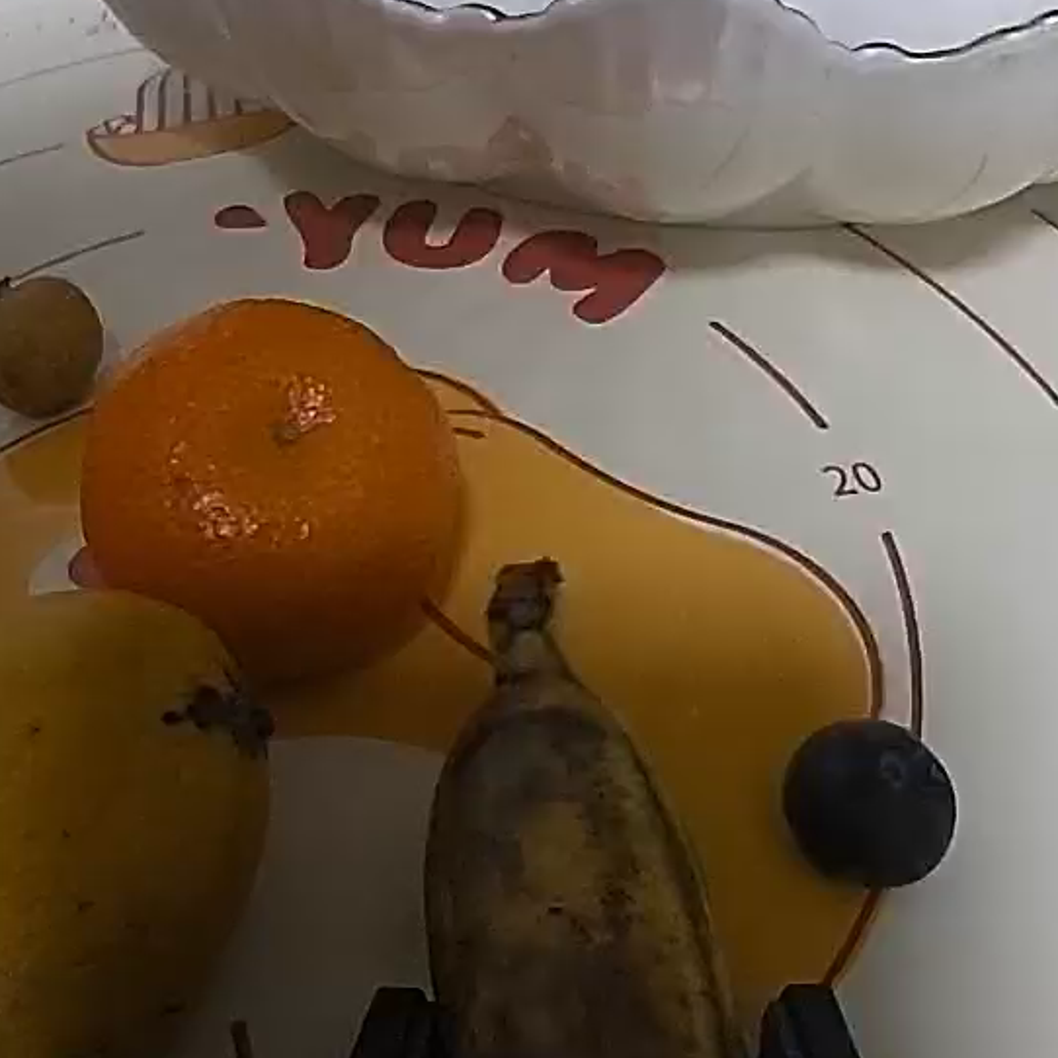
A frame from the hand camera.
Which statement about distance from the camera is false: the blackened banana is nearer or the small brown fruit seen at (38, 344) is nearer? The small brown fruit is nearer.
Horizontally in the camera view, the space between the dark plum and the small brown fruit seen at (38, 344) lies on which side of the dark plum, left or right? Left.
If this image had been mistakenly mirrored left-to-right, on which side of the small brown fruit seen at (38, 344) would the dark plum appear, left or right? Left.
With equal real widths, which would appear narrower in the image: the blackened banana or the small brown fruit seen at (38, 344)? The small brown fruit.
